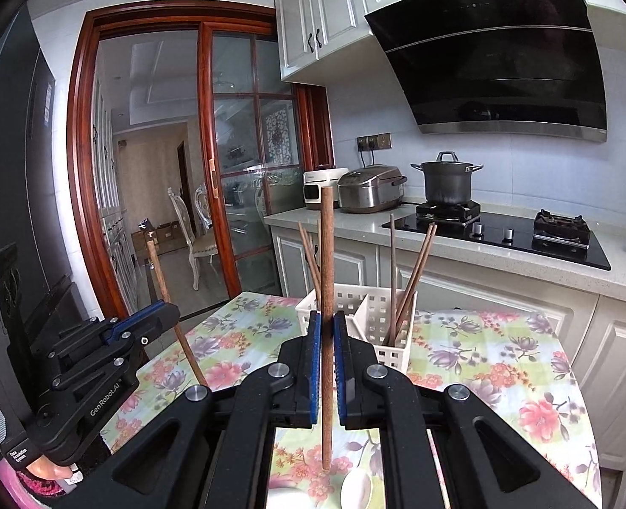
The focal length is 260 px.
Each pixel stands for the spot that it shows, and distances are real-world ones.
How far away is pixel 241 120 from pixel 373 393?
1665 millimetres

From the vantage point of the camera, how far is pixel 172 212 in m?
5.25

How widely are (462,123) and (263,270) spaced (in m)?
1.46

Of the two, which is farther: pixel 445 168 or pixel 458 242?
pixel 445 168

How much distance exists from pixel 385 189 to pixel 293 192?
78.2 centimetres

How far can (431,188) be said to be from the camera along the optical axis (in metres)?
0.89

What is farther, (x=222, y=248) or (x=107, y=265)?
(x=222, y=248)

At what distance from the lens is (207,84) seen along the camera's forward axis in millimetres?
1179

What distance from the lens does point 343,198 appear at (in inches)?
48.81

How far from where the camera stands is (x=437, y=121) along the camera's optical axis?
979 millimetres

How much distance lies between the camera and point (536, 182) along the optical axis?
786 mm

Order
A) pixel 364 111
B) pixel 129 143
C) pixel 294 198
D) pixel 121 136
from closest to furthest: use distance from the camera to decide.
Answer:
pixel 364 111 < pixel 294 198 < pixel 121 136 < pixel 129 143

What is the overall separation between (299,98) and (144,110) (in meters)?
3.62

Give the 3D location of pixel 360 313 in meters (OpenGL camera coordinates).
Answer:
(0.065, -0.080, -0.348)

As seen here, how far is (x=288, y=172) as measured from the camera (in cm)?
172.2

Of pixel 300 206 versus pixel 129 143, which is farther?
pixel 129 143

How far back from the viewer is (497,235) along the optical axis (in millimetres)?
658

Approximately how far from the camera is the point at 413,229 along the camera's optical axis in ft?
2.73

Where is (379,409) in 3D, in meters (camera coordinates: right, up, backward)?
(0.019, -0.046, -0.066)

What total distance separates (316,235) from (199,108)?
1004 mm

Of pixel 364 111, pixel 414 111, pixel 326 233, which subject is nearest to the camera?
pixel 326 233

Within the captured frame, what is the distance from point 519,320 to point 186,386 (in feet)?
2.26

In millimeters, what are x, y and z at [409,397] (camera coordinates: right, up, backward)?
(28, -42, -64)
